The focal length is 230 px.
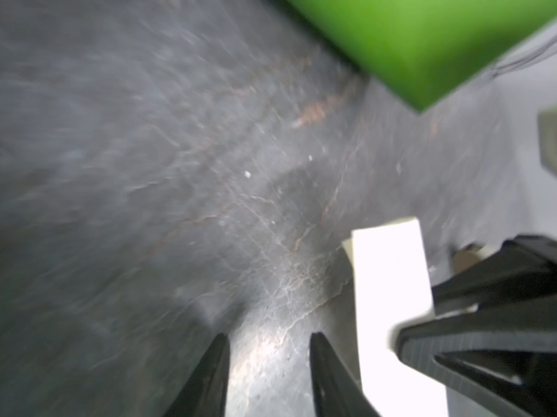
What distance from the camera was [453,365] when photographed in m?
0.12

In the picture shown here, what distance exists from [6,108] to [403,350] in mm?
184

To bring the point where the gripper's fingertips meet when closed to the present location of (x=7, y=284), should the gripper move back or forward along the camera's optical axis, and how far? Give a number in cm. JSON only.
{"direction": "back", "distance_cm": 2.4}

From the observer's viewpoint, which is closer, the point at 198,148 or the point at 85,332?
the point at 85,332

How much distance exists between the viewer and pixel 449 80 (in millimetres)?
142

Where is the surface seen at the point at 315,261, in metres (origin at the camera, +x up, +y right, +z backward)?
(-0.030, 0.022, -0.142)

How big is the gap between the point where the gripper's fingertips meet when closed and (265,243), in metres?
0.04

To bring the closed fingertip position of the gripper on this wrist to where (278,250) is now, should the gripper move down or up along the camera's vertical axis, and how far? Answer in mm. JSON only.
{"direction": "up", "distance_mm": 29}

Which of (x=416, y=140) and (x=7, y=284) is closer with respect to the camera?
(x=7, y=284)

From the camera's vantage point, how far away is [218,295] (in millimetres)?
108

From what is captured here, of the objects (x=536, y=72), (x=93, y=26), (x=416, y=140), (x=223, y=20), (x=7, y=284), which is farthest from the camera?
(x=536, y=72)

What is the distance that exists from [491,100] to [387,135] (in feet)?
0.95

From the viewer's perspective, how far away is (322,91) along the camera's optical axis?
6.41 inches

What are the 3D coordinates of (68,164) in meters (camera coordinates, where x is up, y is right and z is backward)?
(0.015, -0.078, -0.083)

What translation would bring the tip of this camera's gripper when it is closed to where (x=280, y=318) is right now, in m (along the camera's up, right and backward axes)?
(-0.004, 0.005, -0.030)

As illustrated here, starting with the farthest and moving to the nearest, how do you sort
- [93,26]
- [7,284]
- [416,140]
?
[416,140] > [93,26] > [7,284]

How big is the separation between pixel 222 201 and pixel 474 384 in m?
0.14

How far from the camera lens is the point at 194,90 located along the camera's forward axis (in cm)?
11.3

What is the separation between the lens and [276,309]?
12.4cm

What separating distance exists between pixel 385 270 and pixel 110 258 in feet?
0.39

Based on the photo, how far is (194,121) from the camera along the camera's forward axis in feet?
0.36

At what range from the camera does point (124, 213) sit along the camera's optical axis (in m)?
0.09

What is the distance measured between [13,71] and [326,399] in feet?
0.47

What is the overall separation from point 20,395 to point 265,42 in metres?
0.18

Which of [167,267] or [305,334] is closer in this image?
[167,267]

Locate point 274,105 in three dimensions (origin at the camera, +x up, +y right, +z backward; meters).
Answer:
(0.057, -0.003, -0.139)

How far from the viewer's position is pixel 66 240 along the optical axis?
0.263ft
